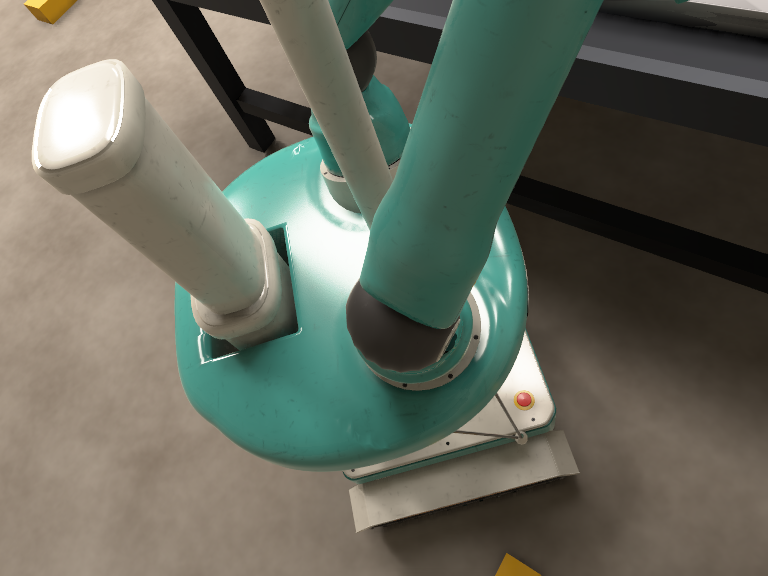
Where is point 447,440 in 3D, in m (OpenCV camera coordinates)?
(0.148, 0.356, 1.296)

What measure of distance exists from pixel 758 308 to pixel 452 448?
914mm

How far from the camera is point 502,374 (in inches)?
27.10

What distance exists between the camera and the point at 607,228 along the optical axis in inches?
54.96

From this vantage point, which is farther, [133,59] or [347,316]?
[133,59]

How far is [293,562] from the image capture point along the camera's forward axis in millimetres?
1463

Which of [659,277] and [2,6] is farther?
[2,6]

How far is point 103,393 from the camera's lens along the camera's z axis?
1.851 m

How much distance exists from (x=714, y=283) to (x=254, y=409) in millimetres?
1365

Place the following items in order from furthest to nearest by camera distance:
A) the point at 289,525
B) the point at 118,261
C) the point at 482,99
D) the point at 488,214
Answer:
the point at 118,261, the point at 289,525, the point at 488,214, the point at 482,99

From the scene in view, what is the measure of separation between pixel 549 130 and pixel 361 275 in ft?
5.313

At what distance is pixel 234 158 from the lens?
221.6 cm

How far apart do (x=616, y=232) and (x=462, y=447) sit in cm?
65.5

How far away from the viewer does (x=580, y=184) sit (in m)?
1.780

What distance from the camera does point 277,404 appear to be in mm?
709

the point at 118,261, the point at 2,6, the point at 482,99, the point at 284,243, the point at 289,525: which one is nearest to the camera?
the point at 482,99

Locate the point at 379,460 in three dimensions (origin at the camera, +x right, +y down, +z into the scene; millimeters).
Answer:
(-6, 215, 693)

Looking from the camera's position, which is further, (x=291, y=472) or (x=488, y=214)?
(x=291, y=472)

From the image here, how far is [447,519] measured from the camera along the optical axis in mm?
1421

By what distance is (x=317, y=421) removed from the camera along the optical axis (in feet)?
2.253

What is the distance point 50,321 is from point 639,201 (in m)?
2.085

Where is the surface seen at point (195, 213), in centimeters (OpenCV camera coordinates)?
(-19.8, -7.8, 58.3)

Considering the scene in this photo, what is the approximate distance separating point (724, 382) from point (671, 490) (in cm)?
31.3
